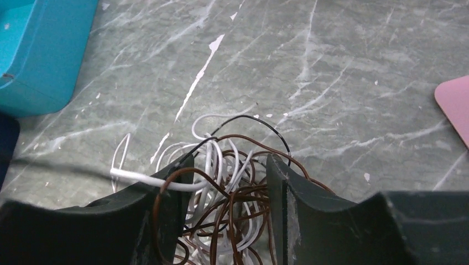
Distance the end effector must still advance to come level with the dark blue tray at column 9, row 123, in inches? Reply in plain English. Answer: Projected onto the approach axis, the distance from the fingertips to the dark blue tray at column 9, row 123 comes to 3.4 in.
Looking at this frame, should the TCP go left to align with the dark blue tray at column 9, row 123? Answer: yes
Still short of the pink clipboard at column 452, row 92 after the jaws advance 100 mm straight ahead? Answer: no
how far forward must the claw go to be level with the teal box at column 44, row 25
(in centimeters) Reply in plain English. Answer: The forward offset of the teal box at column 44, row 25 from the gripper's fingertips along the gripper's pointing direction is 15.2 cm.
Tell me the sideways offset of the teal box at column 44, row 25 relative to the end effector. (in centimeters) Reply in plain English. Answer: The off-center distance of the teal box at column 44, row 25 from the gripper centerline is 18.9 cm left.
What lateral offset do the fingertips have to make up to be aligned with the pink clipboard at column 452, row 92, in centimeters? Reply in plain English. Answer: Compared with the fingertips, the pink clipboard at column 452, row 92 sits off to the side by 15.7 cm right.
